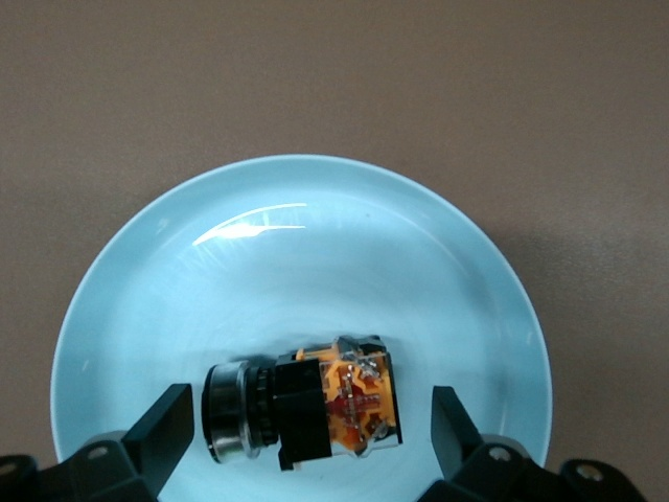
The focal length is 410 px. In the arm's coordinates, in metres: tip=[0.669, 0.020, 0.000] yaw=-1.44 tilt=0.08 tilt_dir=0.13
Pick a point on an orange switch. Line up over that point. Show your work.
Orange switch: pixel (304, 411)
Where the gripper would land: (312, 408)
Gap right in the picture: about -0.001 m
Gap up in the picture: about 0.009 m
Picture right, in the arm's axes = (cos(yaw), sin(yaw)) = (cos(-1.44), sin(-1.44)) = (0.130, -0.991)
Picture up, in the arm's axes = (-sin(yaw), cos(yaw)) = (0.991, 0.130)
Move = gap right * picture right + gap up * picture up = -0.001 * (0.130, -0.991) + 0.009 * (0.991, 0.130) = (0.009, 0.002) m
Goal = tip + move = (0.669, 0.020) + (0.009, 0.002) = (0.678, 0.022) m
Distance to move = sqrt(0.009^2 + 0.002^2) = 0.009 m
Lined up before moving (within 0.02 m)? 0.009 < 0.02, so yes
